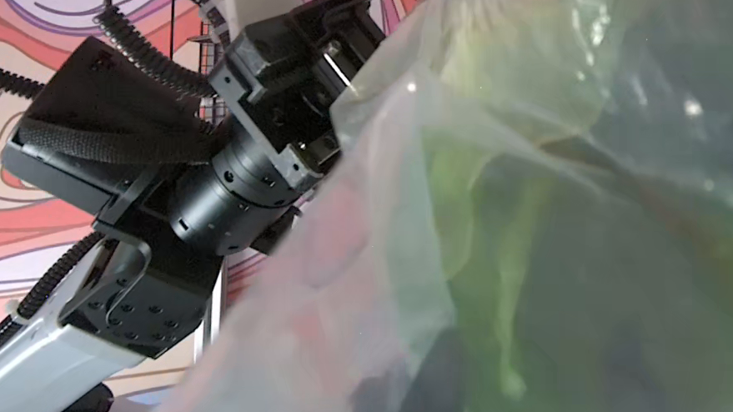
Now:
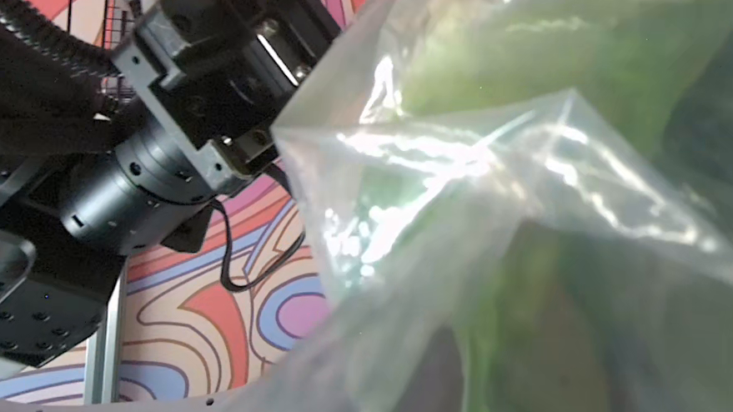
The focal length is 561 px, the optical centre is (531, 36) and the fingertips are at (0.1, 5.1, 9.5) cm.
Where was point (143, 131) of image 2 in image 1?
[234, 143]
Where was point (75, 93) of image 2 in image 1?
[179, 116]
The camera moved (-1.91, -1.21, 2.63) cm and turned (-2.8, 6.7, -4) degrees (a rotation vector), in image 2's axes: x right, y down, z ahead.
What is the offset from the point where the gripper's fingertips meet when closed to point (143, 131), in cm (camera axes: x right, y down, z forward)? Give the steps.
Match in image 1: (234, 143)
Lens distortion: small
Without the rotation = (234, 143) rotated by (2.8, -6.7, 4) degrees = (140, 97)
Shift in y = 97 − 131 = -34 px
Pixels from centre = 97 − 36 = 61 px
Depth = (focal length × move down − pixels from centre × move ahead) / shift = (561 × (-1.21) − 61 × 2.63) / (-34) = (-678.81 − 160.43) / (-34) = -839.24 / (-34) = 24.7 cm
Right of the camera ≈ -17.1 cm
Down from the camera ≈ 3.9 cm
From the fingertips = (right, down, depth) − fingertips = (-17.1, 3.9, 24.7) − (0.1, 5.1, 9.5) = (-17.2, -1.2, 15.2) cm
Between the fingers? no
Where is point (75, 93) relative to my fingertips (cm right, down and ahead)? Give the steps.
Match in image 1: (179, 116)
Lens distortion: small, but non-square pixels can throw off triangulation
Depth ≈ 23.9 cm
Right of the camera = (x − centre x) × depth / focal length = (75 − 531) × 23.9 / 561 = -19.4 cm
Down from the camera = (y − centre y) × depth / focal length = (93 − 36) × 23.9 / 561 = 2.4 cm
From the fingertips = (right, down, depth) − fingertips = (-19.4, 2.4, 23.9) − (0.1, 5.1, 9.5) = (-19.5, -2.7, 14.4) cm
Between the fingers? no
